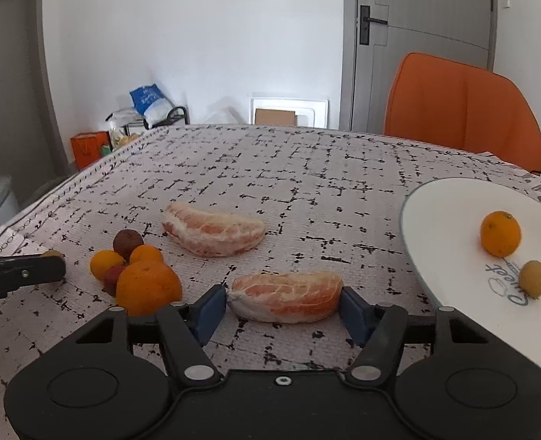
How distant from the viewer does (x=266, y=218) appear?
0.232 metres

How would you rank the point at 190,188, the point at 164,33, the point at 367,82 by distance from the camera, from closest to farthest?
the point at 190,188 → the point at 367,82 → the point at 164,33

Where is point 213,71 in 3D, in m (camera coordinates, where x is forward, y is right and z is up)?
(1.561, -0.357, 0.910)

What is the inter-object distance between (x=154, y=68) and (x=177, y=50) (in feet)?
0.768

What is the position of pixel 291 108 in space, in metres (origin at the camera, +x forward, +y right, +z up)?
(1.547, 0.118, 0.641)

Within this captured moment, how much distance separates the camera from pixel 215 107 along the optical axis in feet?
5.569

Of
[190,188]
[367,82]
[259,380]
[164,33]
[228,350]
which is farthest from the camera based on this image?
[164,33]

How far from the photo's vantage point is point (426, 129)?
54.7 cm

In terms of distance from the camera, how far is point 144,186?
29.2cm

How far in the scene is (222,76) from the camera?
5.141ft

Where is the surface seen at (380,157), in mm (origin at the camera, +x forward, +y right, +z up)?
(327, 135, 77)

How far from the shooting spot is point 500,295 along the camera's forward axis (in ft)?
0.477

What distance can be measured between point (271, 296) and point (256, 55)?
1646 millimetres

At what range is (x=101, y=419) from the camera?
0.120 ft

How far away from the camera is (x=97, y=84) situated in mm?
1775

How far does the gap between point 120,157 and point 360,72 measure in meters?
1.378

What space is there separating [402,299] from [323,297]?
0.068 meters

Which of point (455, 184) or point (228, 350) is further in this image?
point (455, 184)

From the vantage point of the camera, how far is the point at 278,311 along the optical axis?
0.128 metres

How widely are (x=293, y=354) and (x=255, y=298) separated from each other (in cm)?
4.0

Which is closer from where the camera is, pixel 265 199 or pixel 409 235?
pixel 409 235

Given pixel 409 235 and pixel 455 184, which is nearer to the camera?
pixel 409 235

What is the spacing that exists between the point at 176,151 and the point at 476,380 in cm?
40.0
